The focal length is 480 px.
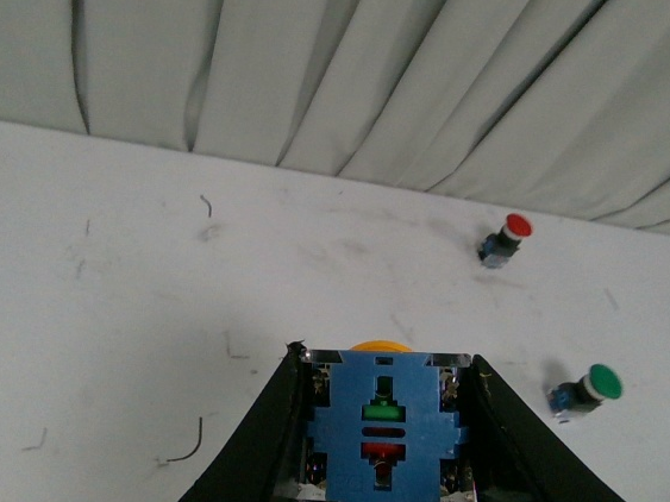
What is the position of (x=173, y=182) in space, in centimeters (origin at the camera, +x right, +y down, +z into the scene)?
(-18.5, -7.8, 54.3)

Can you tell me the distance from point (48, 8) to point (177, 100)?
135mm

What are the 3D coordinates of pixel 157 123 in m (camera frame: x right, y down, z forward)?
(-0.199, -0.144, 0.532)

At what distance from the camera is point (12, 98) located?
1.598 ft

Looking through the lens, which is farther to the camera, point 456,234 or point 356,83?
point 456,234

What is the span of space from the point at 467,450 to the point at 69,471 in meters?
0.351

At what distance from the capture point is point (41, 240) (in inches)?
17.50

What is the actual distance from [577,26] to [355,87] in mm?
235

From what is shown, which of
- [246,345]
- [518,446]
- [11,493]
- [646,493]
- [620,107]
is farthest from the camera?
[620,107]

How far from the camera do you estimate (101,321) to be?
16.34 inches

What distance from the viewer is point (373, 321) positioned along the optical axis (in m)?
0.517

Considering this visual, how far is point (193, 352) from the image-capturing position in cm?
42.5

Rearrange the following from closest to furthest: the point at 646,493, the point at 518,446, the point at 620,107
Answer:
1. the point at 518,446
2. the point at 646,493
3. the point at 620,107

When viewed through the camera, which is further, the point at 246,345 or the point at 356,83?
the point at 356,83

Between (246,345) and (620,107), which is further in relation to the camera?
(620,107)

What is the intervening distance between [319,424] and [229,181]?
0.518 metres

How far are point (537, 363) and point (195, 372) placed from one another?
385 mm

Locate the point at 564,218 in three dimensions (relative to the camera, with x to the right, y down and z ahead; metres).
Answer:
(0.371, -0.053, 0.763)

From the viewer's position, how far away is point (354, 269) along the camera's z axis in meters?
0.555

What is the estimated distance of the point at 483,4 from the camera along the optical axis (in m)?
0.429

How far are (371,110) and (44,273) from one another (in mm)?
373

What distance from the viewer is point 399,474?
0.083 m

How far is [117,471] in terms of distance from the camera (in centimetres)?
34.6
